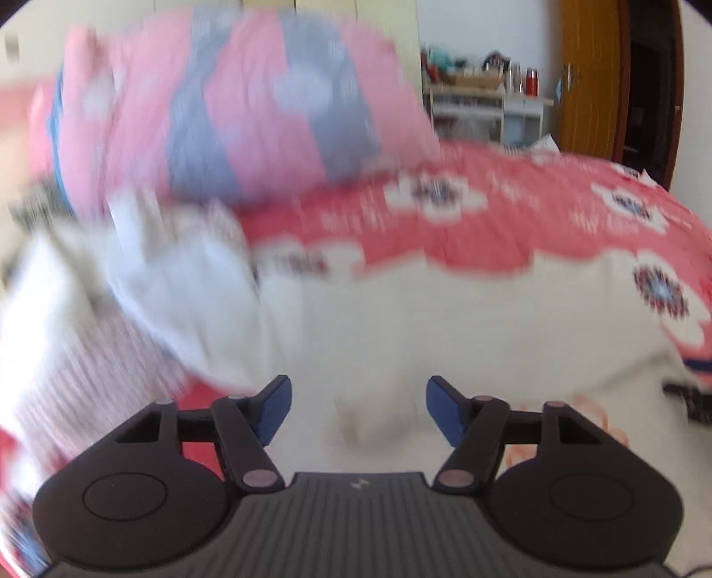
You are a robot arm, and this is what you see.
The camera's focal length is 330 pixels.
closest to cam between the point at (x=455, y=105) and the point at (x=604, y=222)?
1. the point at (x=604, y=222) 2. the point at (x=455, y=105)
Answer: 1.
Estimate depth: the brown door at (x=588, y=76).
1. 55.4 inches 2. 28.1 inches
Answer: 1.
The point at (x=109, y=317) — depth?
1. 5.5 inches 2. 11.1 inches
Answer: 2.
